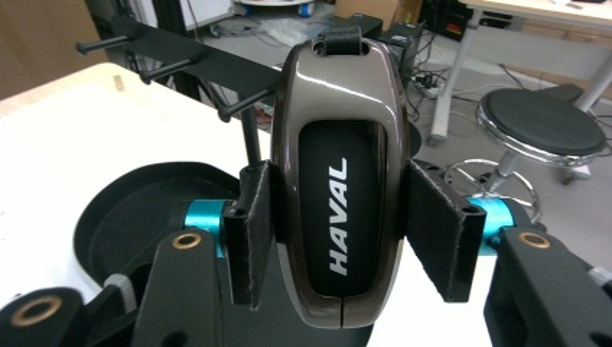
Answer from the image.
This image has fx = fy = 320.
**Question:** Would the dark metallic car key fob go between two walls 0.8 inches apart?
**Answer:** no

**Question:** How long would the dark metallic car key fob be if I held it up to a ruler?
**Answer:** 4.0 inches

**Question:** If I'm looking through this camera, how far away is the dark metallic car key fob?
**Answer:** 3.6 inches

